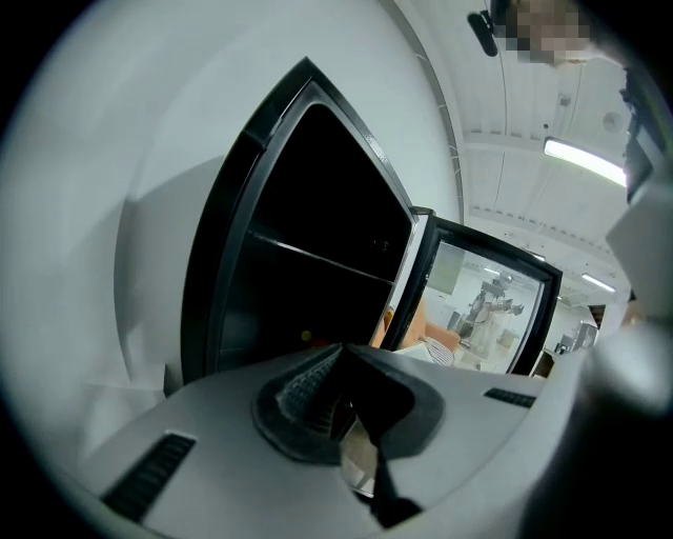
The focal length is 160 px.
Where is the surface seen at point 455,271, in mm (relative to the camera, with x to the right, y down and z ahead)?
(262, 8, 316)

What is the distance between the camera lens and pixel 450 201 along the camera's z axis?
2041 millimetres

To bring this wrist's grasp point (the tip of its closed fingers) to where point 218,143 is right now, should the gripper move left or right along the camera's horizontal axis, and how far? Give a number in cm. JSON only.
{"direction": "left", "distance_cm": 30.9}

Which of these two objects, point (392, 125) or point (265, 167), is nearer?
point (265, 167)

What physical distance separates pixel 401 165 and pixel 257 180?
40.92 inches

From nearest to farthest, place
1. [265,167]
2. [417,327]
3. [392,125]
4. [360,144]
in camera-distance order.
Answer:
1. [265,167]
2. [360,144]
3. [392,125]
4. [417,327]

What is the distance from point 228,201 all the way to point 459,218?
413.6 cm

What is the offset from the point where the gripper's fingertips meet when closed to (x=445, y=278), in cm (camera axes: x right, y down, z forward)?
(23.0, -2.9, 21.4)

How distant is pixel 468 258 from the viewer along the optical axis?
313 mm

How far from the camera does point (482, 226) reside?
284.3 cm

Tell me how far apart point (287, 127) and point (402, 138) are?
105.2cm

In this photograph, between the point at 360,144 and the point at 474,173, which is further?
the point at 474,173

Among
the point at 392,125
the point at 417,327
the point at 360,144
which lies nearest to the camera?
the point at 360,144

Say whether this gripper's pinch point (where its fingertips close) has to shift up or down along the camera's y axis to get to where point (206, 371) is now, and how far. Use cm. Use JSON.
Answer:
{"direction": "down", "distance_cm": 4.4}

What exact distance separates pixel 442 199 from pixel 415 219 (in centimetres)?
184.8

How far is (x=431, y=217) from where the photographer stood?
31.5 cm

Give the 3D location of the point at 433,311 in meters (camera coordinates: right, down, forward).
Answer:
(1.195, 0.559, 1.833)

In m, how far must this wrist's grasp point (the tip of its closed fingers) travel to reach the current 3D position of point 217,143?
0.50

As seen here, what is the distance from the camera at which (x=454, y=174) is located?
1.95 m

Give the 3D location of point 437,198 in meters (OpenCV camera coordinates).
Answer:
(1.080, -0.767, 1.522)

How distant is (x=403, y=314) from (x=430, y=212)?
23.7cm

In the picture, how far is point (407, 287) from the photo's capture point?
1.083 feet

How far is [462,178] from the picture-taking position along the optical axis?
191.7 centimetres

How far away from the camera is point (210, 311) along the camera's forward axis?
100 millimetres

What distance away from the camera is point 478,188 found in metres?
2.00

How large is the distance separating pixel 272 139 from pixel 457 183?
125.65 inches

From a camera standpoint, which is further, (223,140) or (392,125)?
(392,125)
